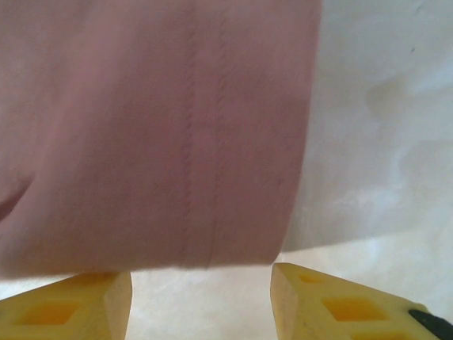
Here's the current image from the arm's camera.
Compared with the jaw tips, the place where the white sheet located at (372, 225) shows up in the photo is higher.
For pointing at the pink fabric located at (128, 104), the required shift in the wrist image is up.
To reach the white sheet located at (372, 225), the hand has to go right.
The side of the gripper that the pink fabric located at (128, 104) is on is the left.
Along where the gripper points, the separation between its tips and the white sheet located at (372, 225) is 0.016 m.
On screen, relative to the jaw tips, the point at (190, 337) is lower.
